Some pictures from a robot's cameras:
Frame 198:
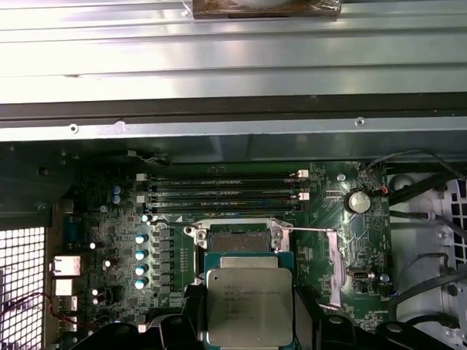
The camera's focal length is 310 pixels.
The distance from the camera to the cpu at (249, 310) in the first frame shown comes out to 15.0 cm.
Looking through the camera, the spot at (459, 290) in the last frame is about 21.0 cm away.
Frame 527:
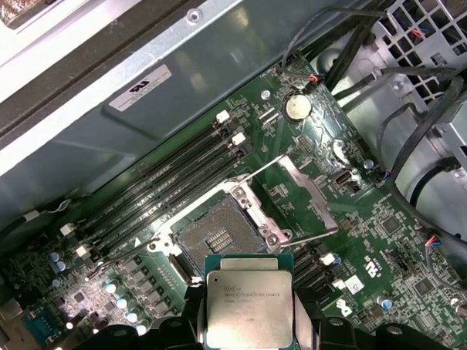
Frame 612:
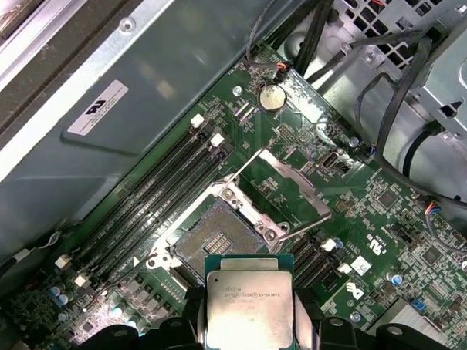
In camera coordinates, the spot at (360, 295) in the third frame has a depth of 24.4 cm.
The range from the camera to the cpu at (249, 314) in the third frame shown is 14.5 cm.
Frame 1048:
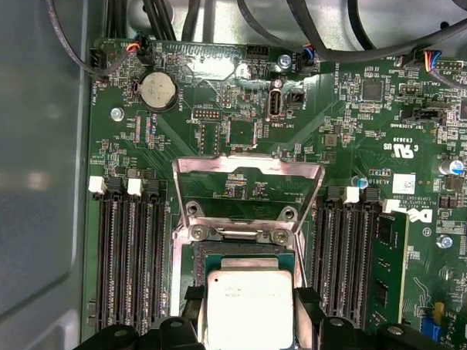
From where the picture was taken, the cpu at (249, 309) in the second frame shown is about 14.4 cm away.
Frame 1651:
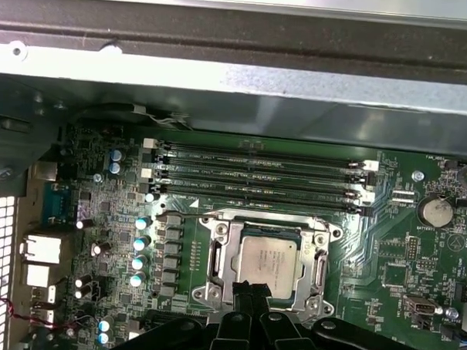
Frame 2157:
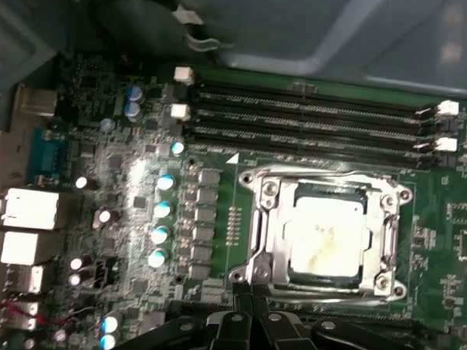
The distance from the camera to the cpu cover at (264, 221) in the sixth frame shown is 16.9 cm.
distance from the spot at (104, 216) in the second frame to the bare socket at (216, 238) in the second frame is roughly 9.3 cm
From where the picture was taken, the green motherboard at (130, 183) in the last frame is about 17.1 cm away.
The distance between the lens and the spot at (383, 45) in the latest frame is 14.2 cm.
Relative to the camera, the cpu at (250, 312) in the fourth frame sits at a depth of 14.3 cm.
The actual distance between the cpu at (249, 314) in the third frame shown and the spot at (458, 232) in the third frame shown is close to 20.2 cm.
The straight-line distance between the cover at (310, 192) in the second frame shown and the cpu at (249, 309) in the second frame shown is 12.8 cm.
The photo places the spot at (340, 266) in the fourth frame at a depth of 17.5 cm.
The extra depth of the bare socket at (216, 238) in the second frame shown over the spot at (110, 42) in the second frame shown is 14.8 cm.
